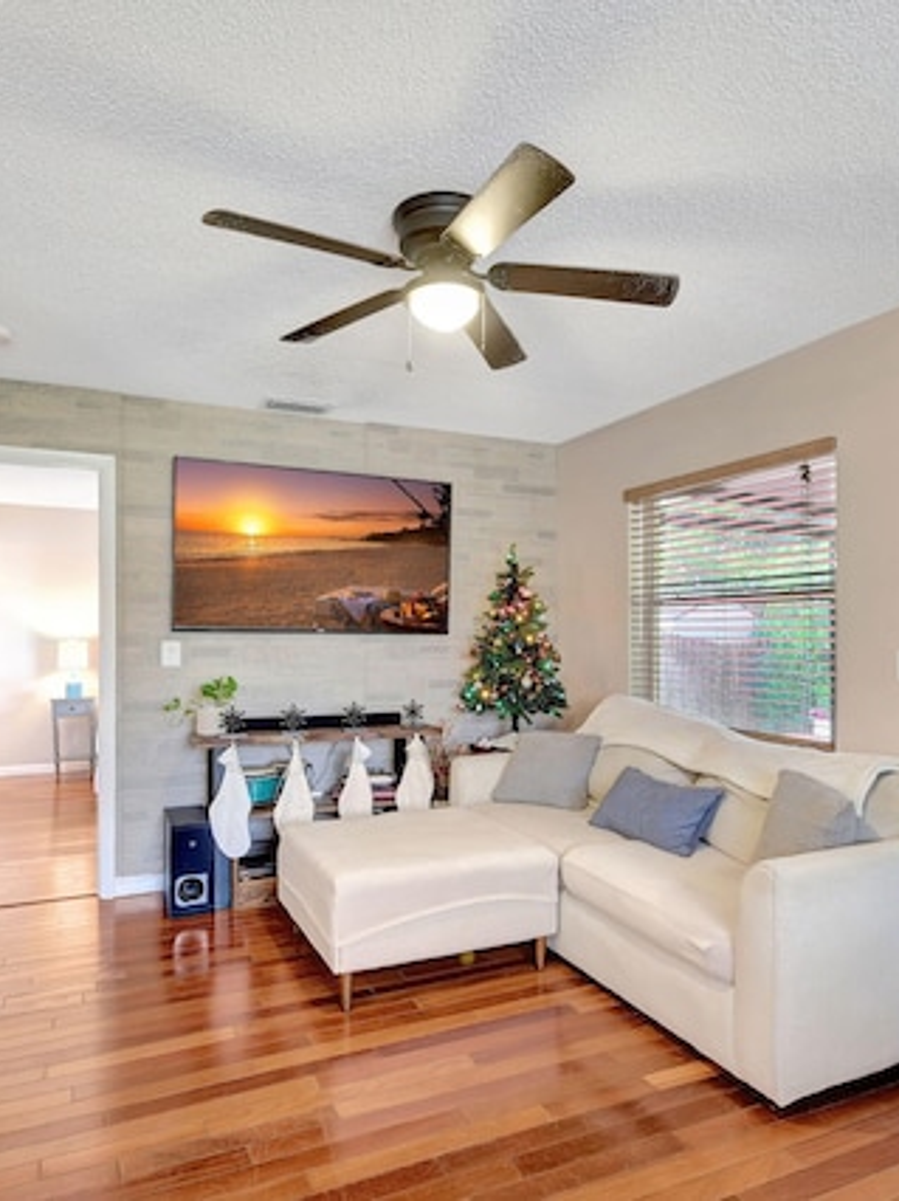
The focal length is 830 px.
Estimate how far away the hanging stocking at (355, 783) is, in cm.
418.8
